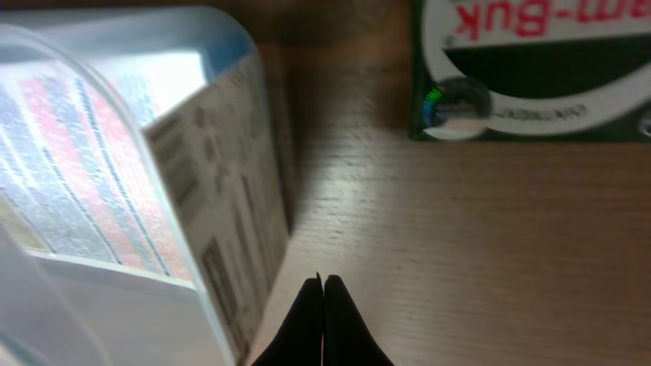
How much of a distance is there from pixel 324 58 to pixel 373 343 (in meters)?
0.08

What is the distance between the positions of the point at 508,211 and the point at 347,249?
0.225 feet

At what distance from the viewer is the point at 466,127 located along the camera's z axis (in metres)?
0.08

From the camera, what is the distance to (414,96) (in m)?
0.08

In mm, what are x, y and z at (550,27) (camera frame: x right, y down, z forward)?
(47, -31, 67)

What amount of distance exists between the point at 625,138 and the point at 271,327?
0.650 feet

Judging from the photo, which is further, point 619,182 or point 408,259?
point 408,259

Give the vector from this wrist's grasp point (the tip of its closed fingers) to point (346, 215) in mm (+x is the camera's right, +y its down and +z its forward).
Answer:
(10, -21, 47)

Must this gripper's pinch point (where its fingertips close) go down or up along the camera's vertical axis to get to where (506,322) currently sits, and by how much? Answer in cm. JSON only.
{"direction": "down", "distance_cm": 3.3}

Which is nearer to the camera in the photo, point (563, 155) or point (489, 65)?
point (489, 65)

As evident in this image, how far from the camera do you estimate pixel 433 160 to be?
11.8 centimetres

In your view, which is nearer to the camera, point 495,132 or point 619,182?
point 495,132

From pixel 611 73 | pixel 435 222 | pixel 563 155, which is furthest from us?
pixel 435 222

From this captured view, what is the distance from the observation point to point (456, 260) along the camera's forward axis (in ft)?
0.47

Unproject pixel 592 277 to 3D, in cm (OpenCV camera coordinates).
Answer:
(10.7, 3.8, 13.0)

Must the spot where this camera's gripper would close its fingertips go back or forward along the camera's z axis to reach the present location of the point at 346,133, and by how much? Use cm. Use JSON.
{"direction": "forward", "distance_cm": 2.5}

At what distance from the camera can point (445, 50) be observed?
0.242 ft

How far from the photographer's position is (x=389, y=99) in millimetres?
109

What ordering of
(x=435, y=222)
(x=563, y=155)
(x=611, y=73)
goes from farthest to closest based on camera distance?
(x=435, y=222), (x=563, y=155), (x=611, y=73)

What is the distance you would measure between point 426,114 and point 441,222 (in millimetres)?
63

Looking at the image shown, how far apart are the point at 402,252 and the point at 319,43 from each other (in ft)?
0.31

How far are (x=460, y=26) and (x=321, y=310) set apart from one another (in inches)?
2.70

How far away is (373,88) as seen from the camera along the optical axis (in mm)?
109

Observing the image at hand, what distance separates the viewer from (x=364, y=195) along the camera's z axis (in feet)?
0.44

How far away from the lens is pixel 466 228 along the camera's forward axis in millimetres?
131

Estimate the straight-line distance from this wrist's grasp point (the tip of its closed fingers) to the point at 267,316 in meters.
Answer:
0.12

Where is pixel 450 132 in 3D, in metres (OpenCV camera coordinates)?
(0.033, -0.012, 0.084)
